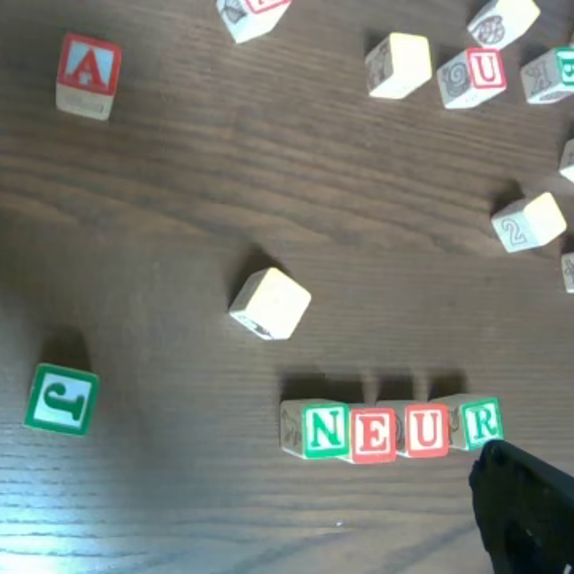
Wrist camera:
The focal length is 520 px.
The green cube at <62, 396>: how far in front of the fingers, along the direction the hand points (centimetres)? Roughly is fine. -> For the fingertips to be even with the green cube at <62, 396>, the arm must advance 13cm.
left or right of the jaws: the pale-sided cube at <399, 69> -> Relative to the end effector, the pale-sided cube at <399, 69> falls on the right.
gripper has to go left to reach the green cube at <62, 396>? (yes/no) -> Yes
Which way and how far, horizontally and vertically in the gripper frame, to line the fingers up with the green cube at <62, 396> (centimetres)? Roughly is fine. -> The sideways and vertical offset from the gripper's axis to the green cube at <62, 396> is 7cm left and 8cm down.
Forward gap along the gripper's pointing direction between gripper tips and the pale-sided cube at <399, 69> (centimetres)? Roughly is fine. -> The forward distance from the fingertips along the gripper's pointing direction to the pale-sided cube at <399, 69> is 29cm.
